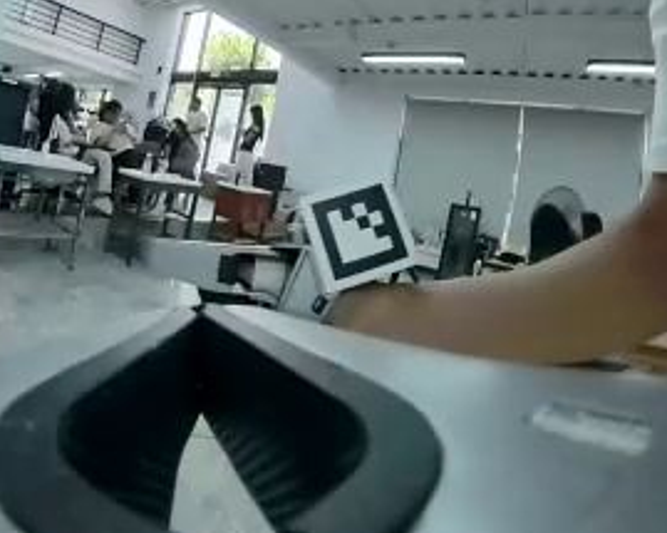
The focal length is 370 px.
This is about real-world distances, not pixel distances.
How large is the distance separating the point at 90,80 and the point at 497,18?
17.872 ft

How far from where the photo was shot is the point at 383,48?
4.04 meters

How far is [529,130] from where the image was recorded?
4942 millimetres

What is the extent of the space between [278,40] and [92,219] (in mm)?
3016

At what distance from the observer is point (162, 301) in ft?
8.22

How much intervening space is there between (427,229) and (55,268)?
4776 millimetres

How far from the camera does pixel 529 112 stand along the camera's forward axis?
488.4cm

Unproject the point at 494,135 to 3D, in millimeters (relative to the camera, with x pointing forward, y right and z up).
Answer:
(5100, 2263, 1610)

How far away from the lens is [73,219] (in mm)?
2570

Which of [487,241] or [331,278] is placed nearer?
[331,278]

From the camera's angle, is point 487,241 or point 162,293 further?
point 487,241

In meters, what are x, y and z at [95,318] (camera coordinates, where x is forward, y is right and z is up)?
(1.942, -1.312, -0.388)

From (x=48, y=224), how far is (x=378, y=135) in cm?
438.6

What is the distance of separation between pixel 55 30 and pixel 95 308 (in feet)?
15.88

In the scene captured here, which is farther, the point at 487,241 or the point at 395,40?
the point at 487,241

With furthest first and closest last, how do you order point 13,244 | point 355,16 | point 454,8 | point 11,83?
point 355,16, point 454,8, point 13,244, point 11,83

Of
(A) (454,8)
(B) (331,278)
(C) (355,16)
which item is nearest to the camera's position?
(B) (331,278)

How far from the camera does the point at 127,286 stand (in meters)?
2.50

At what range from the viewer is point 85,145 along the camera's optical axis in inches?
95.96

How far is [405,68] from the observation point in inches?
194.20

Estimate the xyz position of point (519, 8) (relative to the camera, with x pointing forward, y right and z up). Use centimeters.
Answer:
(300.9, 190.2, 211.7)

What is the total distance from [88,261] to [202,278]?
291.0cm

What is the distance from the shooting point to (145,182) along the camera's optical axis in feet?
8.85
